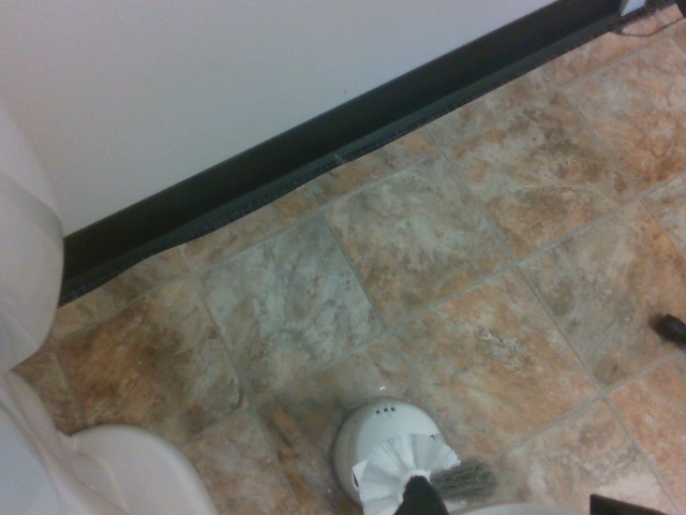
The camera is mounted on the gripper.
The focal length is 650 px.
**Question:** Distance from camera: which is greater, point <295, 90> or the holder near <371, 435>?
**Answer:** point <295, 90>

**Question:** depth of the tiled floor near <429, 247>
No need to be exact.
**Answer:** roughly 88 cm

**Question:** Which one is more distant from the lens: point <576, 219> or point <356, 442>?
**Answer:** point <576, 219>

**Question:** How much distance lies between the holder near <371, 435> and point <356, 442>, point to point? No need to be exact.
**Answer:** roughly 2 cm

